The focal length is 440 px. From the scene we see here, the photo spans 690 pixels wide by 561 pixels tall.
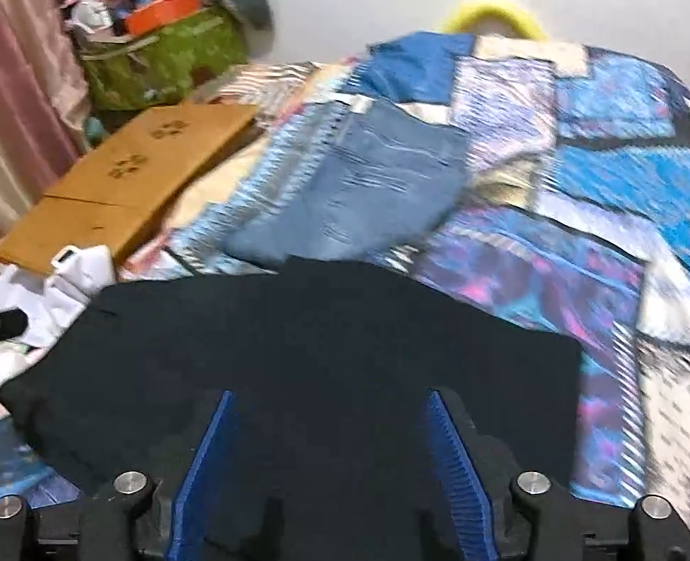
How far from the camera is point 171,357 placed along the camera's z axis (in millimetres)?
286

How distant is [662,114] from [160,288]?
70.0 cm

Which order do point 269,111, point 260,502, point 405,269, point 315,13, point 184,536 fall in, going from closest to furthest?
point 184,536
point 260,502
point 405,269
point 269,111
point 315,13

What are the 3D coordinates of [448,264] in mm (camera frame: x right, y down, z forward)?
(83, -13, 346)

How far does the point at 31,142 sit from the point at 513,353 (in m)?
1.75

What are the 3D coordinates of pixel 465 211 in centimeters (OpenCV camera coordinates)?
(11.2, -6.4, 39.2)

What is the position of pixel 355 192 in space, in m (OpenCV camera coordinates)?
(0.014, -0.109, 0.539)

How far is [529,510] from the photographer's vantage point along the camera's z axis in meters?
0.07

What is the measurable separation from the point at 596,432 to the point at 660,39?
1.49 m

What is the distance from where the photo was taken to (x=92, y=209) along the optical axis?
646 mm

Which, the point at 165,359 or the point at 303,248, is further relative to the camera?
the point at 303,248

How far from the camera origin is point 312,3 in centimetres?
143.3

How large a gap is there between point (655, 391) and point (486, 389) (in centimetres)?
16.5

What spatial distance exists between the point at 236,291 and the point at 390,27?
1.44 m

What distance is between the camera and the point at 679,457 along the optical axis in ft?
0.75

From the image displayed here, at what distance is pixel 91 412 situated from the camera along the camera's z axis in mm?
249

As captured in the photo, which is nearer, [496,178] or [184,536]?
[184,536]

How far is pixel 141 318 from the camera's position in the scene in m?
0.35

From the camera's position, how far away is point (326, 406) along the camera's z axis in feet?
0.74

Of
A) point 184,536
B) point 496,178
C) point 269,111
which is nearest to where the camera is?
point 184,536

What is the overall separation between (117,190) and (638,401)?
0.77 m

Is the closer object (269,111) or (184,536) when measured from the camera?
(184,536)

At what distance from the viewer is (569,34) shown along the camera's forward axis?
3.799 ft
